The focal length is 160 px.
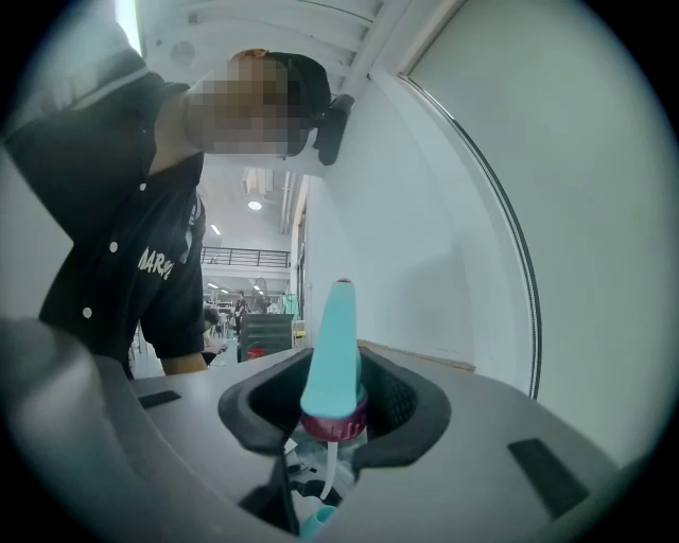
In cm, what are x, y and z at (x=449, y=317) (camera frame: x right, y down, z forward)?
(29.4, 13.6, 36.4)

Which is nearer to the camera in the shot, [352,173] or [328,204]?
[352,173]

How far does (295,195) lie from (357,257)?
4.528 metres

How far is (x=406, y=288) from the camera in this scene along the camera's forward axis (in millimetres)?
530

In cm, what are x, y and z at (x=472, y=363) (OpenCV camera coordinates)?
(30.2, 21.8, 26.3)

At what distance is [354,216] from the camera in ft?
3.219

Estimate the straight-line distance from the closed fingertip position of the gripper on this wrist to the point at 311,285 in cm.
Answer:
214.7

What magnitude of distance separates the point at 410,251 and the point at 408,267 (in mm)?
55

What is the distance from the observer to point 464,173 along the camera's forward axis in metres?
0.305

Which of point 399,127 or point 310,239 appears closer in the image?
point 399,127

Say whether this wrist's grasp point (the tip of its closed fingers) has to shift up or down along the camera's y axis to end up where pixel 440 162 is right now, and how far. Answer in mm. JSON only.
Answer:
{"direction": "up", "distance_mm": 352}

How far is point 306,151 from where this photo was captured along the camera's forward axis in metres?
1.637

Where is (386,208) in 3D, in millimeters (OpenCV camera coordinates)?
(215, -255, 669)

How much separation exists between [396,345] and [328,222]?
130.4cm

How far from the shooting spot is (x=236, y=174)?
3.836 metres

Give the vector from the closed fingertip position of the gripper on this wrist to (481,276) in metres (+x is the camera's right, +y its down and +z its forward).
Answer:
(0.316, -0.031, 0.172)

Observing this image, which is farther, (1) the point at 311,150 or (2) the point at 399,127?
(1) the point at 311,150

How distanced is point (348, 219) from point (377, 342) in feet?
2.568

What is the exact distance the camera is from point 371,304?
73.5 centimetres

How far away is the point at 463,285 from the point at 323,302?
138.2 cm

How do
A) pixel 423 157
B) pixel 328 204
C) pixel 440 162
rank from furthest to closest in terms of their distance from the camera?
pixel 328 204 → pixel 423 157 → pixel 440 162

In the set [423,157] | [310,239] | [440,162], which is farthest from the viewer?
[310,239]

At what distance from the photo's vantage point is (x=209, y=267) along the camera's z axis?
5077mm

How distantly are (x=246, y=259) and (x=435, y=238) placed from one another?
20.865ft

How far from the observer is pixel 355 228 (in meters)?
0.953

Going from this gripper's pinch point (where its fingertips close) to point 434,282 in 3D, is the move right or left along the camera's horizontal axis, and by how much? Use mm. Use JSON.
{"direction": "right", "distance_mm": 287}

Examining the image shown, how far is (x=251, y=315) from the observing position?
1.407m
